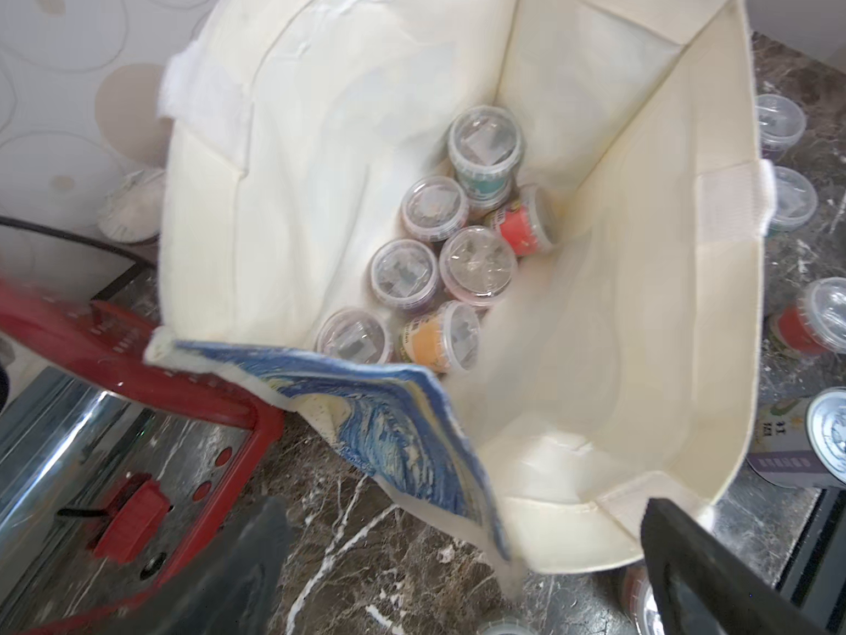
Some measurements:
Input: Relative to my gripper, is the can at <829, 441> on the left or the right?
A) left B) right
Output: B)
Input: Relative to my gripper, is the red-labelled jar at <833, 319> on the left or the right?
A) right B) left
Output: A)
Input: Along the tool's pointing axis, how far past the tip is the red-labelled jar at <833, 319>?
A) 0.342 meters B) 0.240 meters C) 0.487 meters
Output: B)
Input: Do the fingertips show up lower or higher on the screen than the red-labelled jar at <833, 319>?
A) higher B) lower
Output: B)
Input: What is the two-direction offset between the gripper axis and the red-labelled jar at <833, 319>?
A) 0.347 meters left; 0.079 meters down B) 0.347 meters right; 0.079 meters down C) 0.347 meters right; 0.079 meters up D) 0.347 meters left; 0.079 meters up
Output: B)
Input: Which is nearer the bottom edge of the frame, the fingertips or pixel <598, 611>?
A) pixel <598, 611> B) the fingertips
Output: A)
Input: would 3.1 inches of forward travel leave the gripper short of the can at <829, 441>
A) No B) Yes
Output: B)
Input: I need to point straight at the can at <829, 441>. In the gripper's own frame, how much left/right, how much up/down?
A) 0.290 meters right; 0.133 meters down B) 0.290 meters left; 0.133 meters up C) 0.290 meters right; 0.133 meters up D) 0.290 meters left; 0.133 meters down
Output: A)
